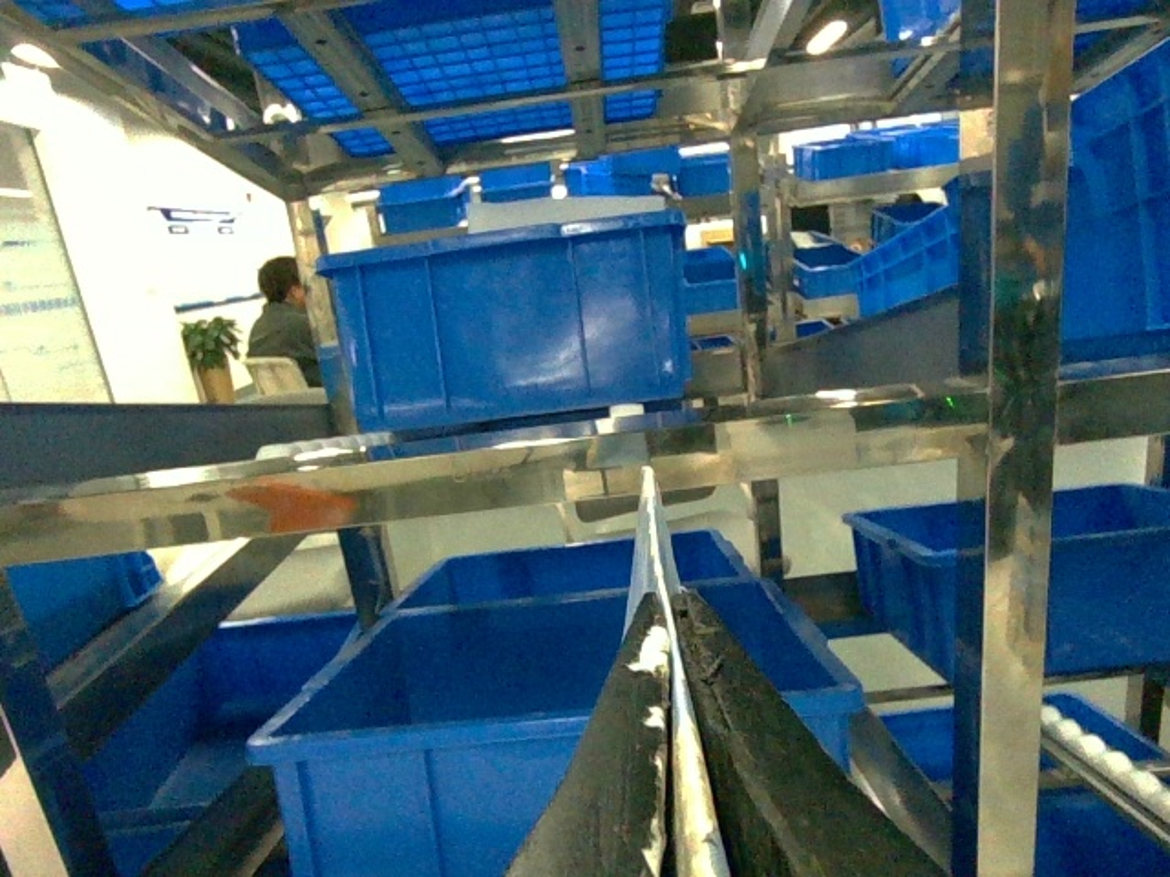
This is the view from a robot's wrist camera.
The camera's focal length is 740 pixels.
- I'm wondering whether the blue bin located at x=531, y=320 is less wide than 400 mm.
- yes
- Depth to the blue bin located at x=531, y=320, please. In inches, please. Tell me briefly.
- The z-distance from the camera to the blue bin located at x=531, y=320 is 27.0 in.
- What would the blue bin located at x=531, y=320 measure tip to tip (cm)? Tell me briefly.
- End to end, the blue bin located at x=531, y=320 spans about 32.2 cm.
